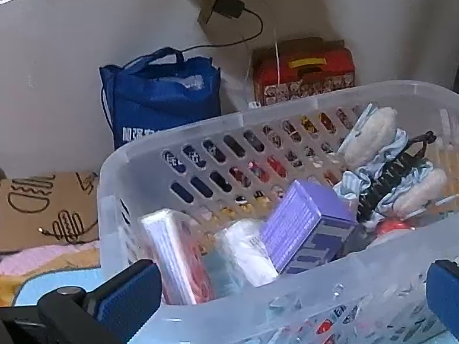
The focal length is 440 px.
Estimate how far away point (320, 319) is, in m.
0.224
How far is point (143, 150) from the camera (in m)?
0.313
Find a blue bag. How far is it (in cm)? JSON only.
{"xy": [160, 100], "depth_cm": 87.9}
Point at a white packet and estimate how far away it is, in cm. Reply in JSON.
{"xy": [243, 257], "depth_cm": 31.8}
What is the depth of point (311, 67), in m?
1.098
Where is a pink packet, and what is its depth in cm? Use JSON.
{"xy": [175, 260], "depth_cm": 27.7}
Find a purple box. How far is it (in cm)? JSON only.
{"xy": [308, 228], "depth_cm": 28.0}
